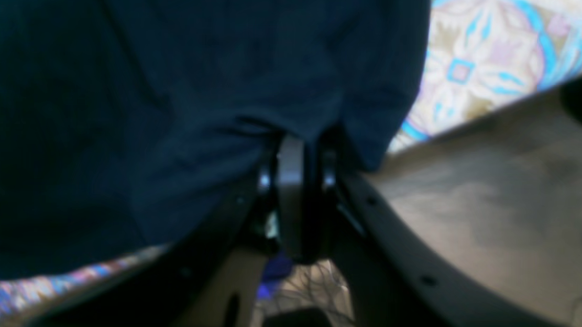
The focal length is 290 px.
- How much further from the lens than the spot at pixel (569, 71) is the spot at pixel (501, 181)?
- approximately 60.7 cm
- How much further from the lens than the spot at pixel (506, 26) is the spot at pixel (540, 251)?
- approximately 58.1 cm
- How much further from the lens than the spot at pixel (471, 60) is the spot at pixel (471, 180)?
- approximately 61.7 cm
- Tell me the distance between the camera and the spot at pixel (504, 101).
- approximately 16.1 cm
